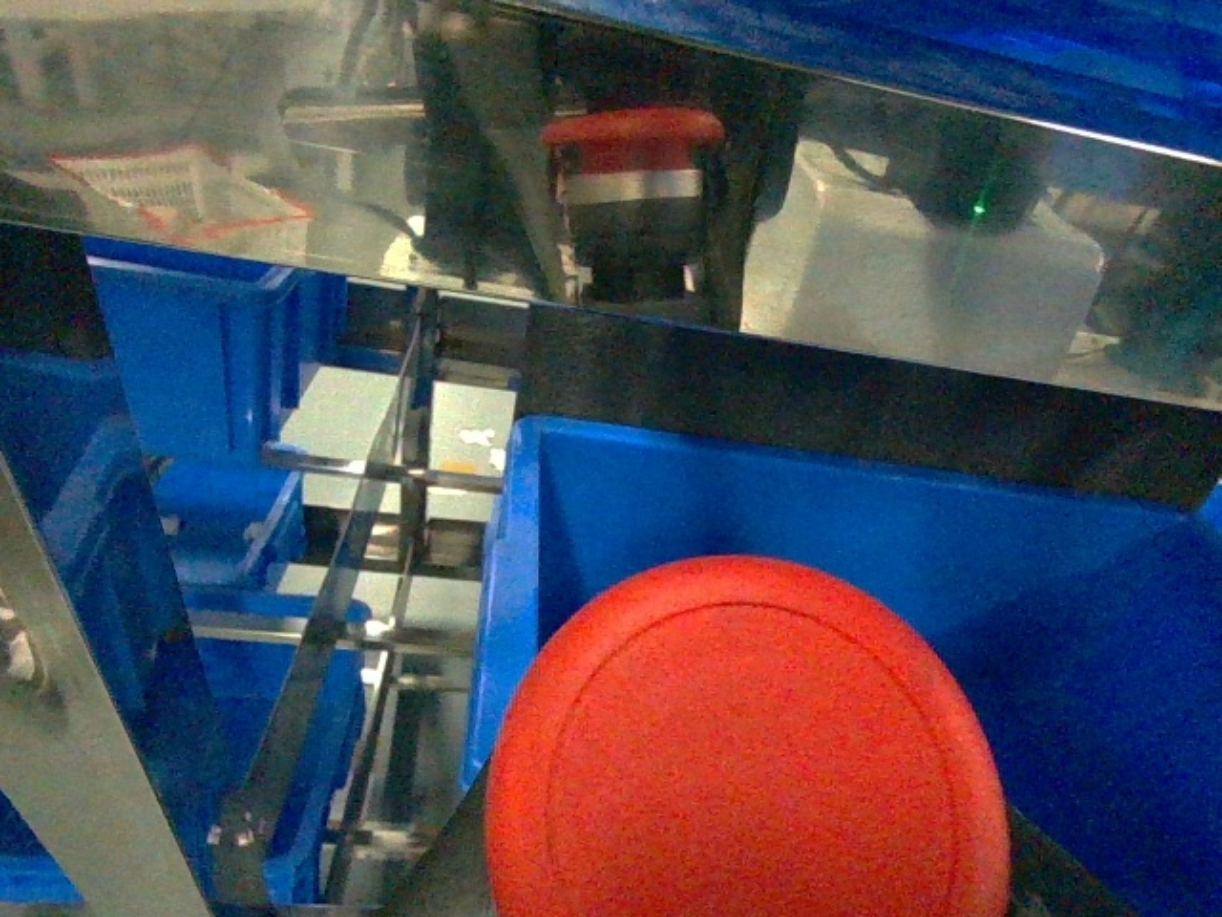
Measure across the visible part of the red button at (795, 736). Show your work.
True span ≈ 3.9 cm
Endpoints: (501, 736), (984, 736)
Apparent span = 984 - 501 = 483 px
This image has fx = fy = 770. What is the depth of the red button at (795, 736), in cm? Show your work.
Depth = focal length * true span / apparent span = 770 * 3.9 / 483 = 6.2 cm
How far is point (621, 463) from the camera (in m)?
0.46
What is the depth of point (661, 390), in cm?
45.3
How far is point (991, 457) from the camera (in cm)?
49.8
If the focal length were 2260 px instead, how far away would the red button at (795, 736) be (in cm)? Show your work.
Depth = focal length * true span / apparent span = 2260 * 3.9 / 483 = 18.2 cm
